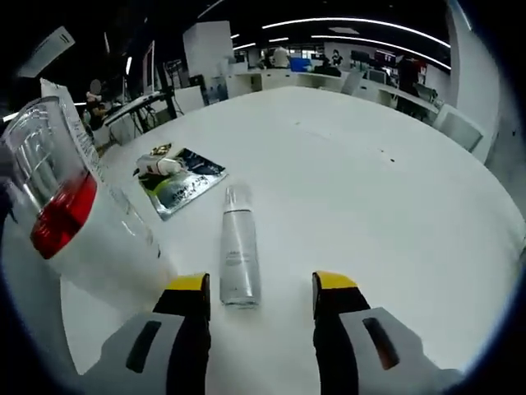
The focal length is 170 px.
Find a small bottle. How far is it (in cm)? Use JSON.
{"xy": [237, 257], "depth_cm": 12.5}
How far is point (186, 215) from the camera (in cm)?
20.0
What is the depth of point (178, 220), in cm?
19.4
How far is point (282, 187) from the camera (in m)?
0.219
